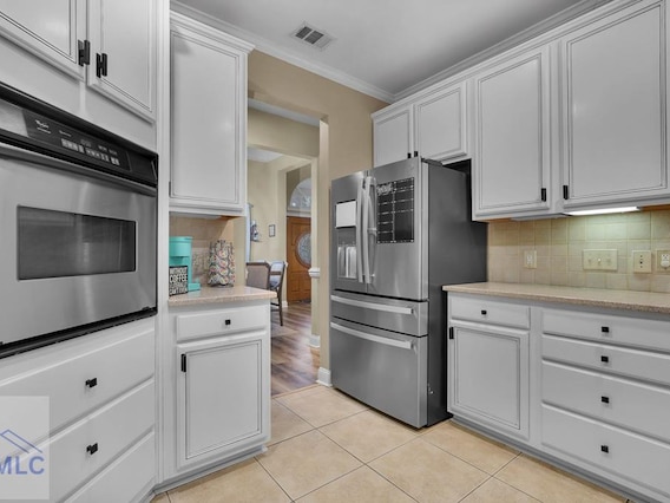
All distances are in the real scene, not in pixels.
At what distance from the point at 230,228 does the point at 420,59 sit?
2.06 metres

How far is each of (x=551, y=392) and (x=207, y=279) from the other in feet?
6.93

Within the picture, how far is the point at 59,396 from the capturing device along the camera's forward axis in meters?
1.08

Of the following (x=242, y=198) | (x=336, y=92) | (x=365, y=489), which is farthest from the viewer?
(x=336, y=92)

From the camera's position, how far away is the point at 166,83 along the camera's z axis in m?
1.66

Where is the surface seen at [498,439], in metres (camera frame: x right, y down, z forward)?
(0.99, 1.14, 2.21)

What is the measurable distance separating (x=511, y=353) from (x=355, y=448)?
106 cm

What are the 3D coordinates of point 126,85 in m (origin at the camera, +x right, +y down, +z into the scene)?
(-0.85, -0.67, 1.41)

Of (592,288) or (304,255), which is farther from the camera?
(304,255)

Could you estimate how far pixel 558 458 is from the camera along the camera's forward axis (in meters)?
1.92

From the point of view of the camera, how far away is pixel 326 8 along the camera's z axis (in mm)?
2315

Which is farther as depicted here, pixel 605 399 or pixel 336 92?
pixel 336 92

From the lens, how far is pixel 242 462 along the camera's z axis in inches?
76.0

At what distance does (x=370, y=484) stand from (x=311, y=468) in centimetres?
33

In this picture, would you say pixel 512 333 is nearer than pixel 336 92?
Yes

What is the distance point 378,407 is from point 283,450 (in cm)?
78

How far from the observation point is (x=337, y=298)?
2912mm

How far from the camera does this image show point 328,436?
7.37 feet

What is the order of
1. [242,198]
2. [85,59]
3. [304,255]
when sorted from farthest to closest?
1. [304,255]
2. [242,198]
3. [85,59]

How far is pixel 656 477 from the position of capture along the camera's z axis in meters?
1.60

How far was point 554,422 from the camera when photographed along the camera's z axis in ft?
6.30

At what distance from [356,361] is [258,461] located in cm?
102

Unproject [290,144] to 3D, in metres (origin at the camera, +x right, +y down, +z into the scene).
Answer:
(-0.57, -1.36, 4.50)
